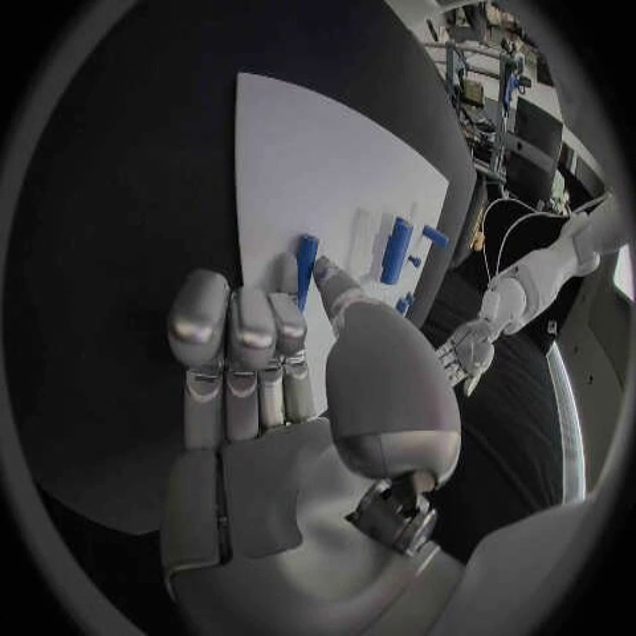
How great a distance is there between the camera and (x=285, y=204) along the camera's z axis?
0.358ft

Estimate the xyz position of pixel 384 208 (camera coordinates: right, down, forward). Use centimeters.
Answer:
(7.8, -9.4, 17.1)

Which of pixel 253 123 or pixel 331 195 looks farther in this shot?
pixel 331 195

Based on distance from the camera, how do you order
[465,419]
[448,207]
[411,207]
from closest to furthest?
[411,207], [448,207], [465,419]

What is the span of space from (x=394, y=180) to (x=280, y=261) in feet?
0.470

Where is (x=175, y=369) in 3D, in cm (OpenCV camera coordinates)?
(-11.0, 3.3, 11.6)

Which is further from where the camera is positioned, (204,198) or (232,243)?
(232,243)

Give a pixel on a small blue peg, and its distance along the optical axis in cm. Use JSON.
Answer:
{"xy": [305, 264], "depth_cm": 13.2}

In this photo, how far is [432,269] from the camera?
1.422 ft

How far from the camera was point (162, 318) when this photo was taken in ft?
0.313

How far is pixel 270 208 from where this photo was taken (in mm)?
105

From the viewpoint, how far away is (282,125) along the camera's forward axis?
0.081 m

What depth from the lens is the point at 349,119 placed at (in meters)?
0.101

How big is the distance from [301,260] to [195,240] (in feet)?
0.245

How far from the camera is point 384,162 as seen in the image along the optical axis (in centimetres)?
14.0

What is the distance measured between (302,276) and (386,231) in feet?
0.396

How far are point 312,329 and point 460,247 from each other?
1.507m

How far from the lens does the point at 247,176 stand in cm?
8.6
